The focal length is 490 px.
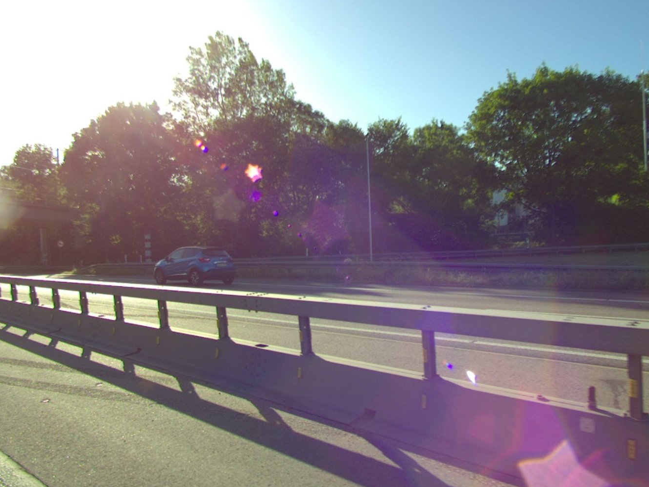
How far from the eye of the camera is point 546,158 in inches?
1625

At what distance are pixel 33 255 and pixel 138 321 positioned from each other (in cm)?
6570

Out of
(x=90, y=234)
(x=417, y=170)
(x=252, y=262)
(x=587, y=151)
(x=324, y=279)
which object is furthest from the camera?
(x=90, y=234)

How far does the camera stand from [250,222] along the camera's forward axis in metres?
47.8

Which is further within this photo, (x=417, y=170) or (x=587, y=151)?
(x=417, y=170)

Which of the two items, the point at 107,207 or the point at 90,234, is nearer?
the point at 107,207

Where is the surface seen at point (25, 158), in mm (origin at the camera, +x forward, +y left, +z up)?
(75509, 46360, 12729)

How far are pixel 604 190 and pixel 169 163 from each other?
137ft

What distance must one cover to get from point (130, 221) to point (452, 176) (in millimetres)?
33032

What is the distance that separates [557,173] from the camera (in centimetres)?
4074

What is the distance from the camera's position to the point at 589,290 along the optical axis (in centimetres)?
1404

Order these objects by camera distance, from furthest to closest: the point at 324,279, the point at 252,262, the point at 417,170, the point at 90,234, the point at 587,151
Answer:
1. the point at 90,234
2. the point at 417,170
3. the point at 587,151
4. the point at 324,279
5. the point at 252,262

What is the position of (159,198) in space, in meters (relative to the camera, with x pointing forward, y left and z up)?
(47.15, 15.96, 4.21)

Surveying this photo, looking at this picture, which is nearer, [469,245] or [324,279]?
[324,279]

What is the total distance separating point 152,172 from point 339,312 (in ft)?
136

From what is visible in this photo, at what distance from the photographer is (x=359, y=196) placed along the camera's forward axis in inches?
1687

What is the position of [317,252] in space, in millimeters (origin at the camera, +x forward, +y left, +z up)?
(52721, 828, -914)

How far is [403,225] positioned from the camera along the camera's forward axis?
45.6m

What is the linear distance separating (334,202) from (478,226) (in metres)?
15.2

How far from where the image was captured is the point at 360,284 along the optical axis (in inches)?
761

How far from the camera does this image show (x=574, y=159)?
38.5m

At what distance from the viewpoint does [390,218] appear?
45.2 metres

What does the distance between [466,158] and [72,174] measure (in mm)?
38353
